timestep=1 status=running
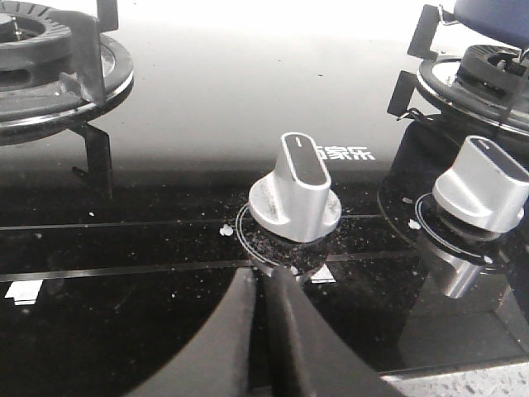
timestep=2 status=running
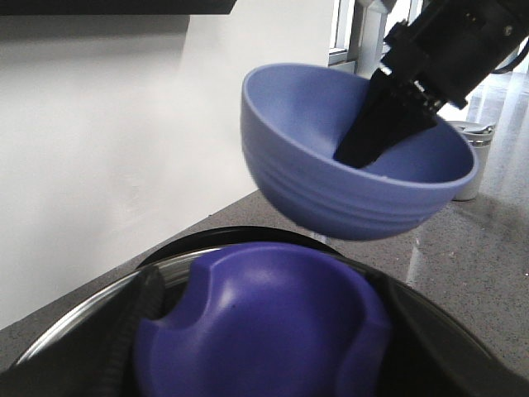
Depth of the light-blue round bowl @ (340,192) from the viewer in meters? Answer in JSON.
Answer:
{"value_m": 0.21}
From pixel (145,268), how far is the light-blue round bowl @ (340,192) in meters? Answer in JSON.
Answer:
{"value_m": 0.13}
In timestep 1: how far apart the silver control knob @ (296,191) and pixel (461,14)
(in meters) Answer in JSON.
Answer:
{"value_m": 0.27}
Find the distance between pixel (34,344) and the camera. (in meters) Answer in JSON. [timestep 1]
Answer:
{"value_m": 0.13}
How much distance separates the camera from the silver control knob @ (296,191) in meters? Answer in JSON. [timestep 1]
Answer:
{"value_m": 0.16}
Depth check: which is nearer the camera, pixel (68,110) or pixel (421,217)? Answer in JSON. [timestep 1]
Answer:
{"value": "pixel (421,217)"}
